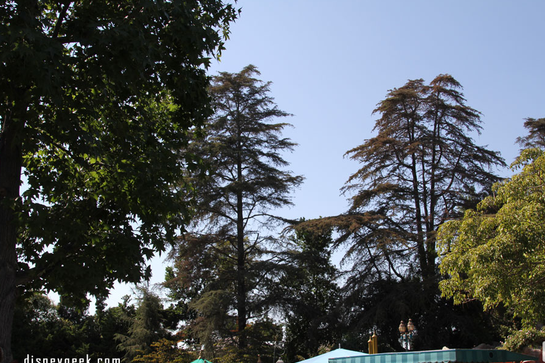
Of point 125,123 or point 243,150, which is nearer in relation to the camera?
point 125,123

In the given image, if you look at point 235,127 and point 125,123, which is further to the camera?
point 235,127

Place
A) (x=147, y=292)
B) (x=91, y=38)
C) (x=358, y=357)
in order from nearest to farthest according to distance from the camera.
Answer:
(x=91, y=38), (x=358, y=357), (x=147, y=292)

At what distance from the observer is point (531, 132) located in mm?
37991

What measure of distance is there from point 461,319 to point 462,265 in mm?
11096

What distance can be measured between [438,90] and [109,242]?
28219 millimetres

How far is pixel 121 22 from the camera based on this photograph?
8.95 m

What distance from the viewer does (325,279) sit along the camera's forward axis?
34234mm

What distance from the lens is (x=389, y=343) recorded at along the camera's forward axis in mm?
29943

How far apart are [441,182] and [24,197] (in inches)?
1097

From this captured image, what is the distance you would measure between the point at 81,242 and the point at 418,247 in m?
24.1

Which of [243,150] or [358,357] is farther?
[243,150]

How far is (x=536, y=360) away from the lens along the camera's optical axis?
16412 millimetres

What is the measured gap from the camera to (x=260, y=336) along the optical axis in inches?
1168

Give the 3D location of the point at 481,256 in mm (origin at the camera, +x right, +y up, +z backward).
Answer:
(6140, -2199, -16001)

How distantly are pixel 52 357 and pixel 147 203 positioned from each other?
31.3 metres

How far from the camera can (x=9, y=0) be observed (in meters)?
8.86

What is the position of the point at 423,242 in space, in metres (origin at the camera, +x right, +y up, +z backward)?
(8.29, -3.38, -30.07)

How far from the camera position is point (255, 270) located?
30405 millimetres

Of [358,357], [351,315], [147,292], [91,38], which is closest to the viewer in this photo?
[91,38]

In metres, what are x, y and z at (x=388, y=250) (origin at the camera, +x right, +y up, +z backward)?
(6.37, -3.76, -29.90)

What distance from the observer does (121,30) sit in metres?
8.63

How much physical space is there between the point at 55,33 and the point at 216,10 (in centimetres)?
289
